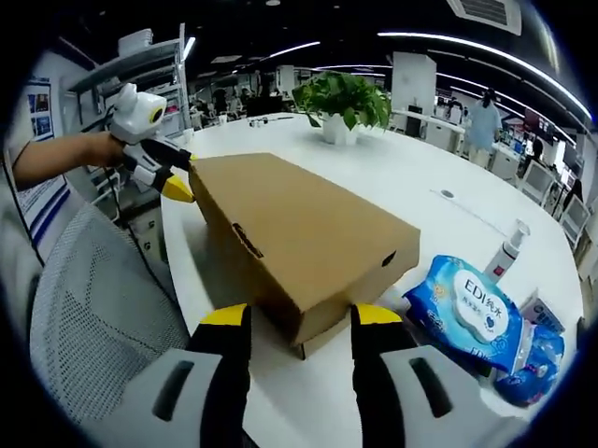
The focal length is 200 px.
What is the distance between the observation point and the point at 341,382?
13.8 cm

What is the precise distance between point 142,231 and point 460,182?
2.32 metres

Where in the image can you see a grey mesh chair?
[94, 317]

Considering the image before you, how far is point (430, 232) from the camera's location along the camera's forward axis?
0.30 m

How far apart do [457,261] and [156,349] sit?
1.249 ft

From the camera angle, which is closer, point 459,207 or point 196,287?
point 196,287

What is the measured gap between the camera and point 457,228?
0.30 metres

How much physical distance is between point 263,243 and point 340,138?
67.4cm

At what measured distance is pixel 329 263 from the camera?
109 millimetres

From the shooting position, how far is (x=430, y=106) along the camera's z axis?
3739 millimetres

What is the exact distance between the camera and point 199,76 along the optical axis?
4.50 metres

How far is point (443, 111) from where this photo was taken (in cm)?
356.1

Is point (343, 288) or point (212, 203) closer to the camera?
point (343, 288)

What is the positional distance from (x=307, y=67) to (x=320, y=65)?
45.4 cm

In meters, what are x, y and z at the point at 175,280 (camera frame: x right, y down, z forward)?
(-0.181, 0.087, 0.235)

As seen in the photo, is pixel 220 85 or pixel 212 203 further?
pixel 220 85

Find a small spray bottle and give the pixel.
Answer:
(507, 252)

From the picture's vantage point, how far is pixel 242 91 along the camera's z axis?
4.91 meters

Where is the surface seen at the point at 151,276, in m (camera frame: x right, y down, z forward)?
(-0.213, 0.081, 0.216)
